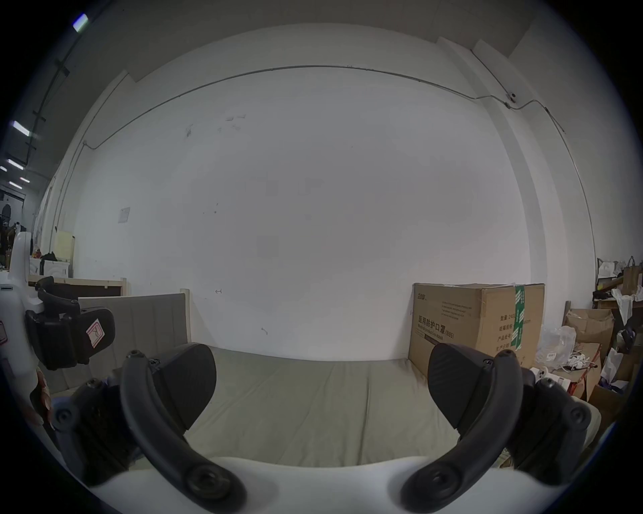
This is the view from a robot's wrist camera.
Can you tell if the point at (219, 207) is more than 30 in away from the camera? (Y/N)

Y

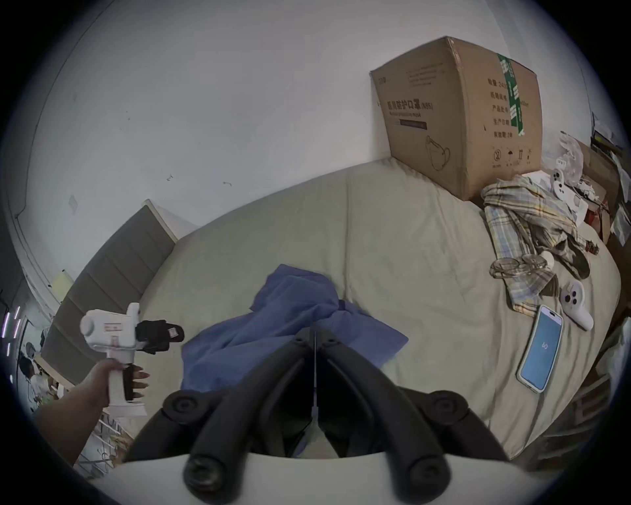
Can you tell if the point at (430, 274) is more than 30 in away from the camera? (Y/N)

N

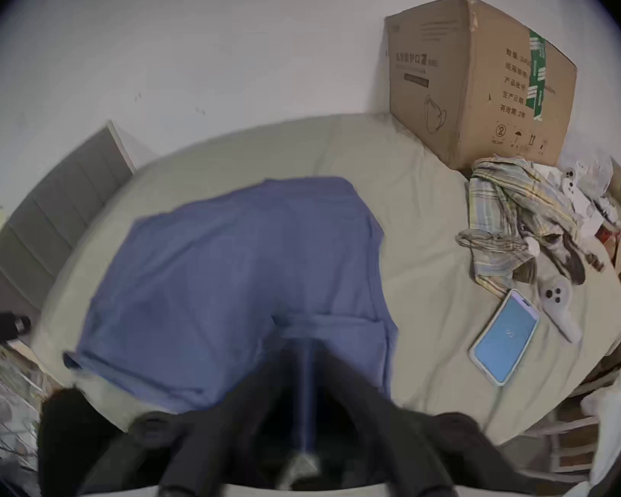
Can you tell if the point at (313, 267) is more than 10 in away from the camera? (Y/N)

Y

